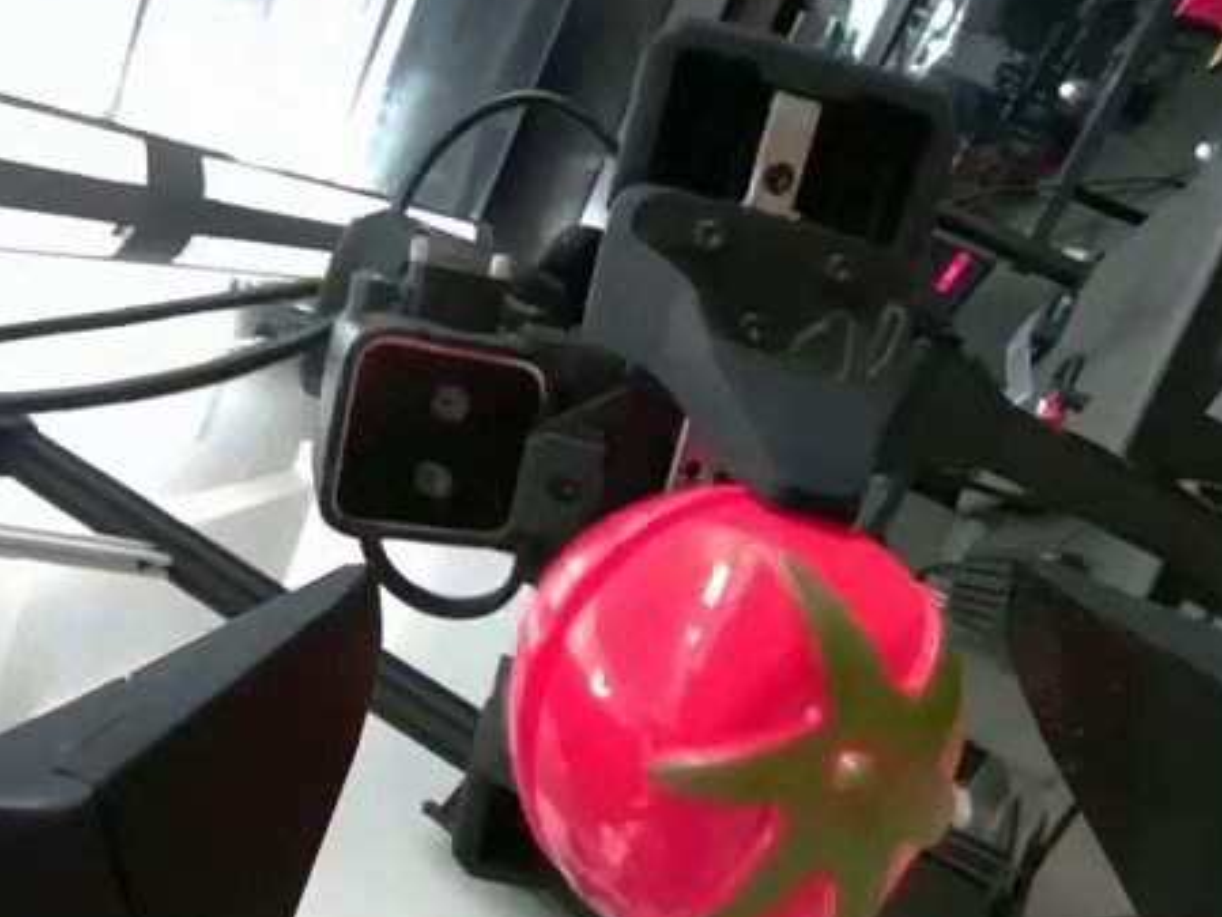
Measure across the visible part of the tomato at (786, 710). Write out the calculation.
Real size ≈ 4.8 cm
Endpoints: (510, 710), (959, 710)
Apparent size = 959 - 510 = 449 px
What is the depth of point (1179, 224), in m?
1.099
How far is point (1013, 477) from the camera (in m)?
0.526
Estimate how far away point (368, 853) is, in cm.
293.6
